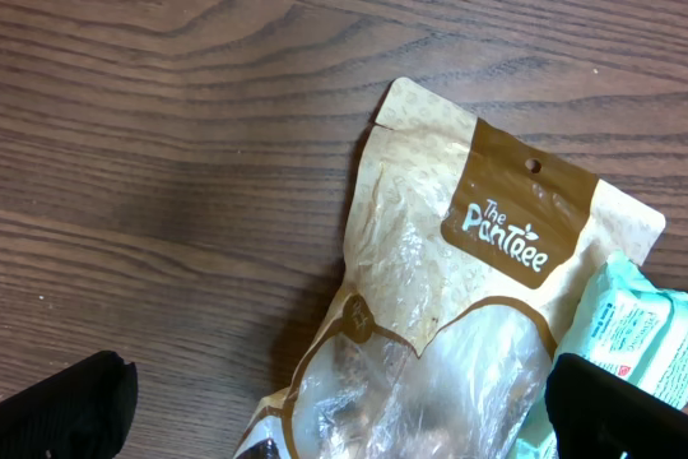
Is the tool tip closer to the tan Pantree snack bag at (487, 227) or the teal wipes pack? -> The tan Pantree snack bag.
